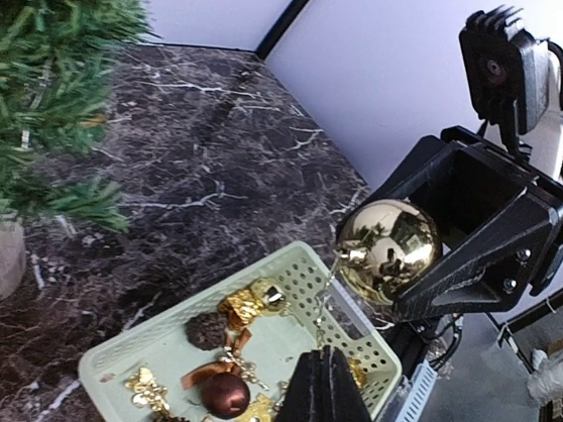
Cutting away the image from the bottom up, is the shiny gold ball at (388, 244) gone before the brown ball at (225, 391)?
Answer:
No
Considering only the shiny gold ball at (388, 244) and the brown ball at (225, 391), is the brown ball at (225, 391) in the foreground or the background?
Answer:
The background
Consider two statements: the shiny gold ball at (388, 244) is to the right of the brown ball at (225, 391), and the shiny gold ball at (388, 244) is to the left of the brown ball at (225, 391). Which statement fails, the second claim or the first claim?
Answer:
The second claim
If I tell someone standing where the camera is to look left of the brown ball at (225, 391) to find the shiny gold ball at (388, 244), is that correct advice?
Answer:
No
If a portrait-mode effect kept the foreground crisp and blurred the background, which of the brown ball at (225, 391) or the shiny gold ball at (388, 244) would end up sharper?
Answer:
The shiny gold ball
